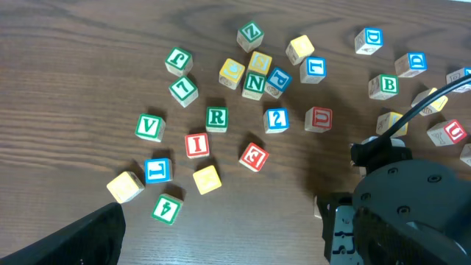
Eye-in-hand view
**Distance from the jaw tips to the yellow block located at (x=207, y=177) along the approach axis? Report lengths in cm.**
18.9 cm

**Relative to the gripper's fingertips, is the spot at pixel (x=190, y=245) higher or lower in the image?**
lower

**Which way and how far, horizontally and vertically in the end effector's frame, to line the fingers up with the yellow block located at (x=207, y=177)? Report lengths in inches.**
left: 1.6 in, then down: 4.8 in

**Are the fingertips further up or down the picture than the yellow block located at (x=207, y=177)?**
down

